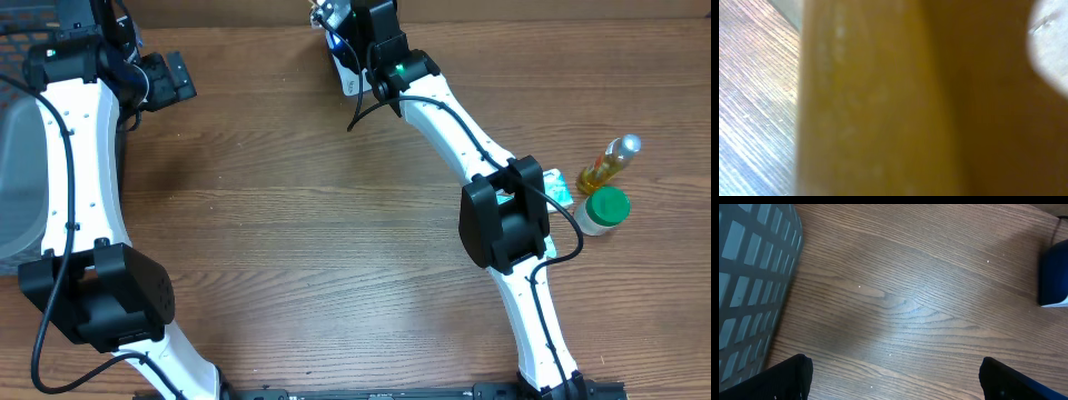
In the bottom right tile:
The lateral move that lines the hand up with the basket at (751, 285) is 13.0 centimeters to the left.
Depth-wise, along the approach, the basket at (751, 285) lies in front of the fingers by 8.1 centimeters.
